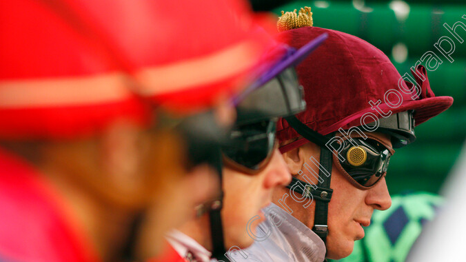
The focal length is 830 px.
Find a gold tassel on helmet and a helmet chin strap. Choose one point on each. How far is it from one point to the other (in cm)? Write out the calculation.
Gold tassel on helmet: at (295, 19), depth ≈ 134.1 cm
Helmet chin strap: at (322, 182), depth ≈ 129.0 cm
Difference across the image ≈ 26.5 cm
Depth difference = 134.1 - 129.0 = 5.1 cm
Distance = √(difference across the image² + depth difference²) = √(26.5² + 5.1²) = 27.0 cm
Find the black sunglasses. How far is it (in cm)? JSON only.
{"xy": [364, 160], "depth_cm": 127.7}
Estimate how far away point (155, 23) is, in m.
0.76
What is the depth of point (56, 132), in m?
0.74
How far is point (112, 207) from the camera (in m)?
0.77
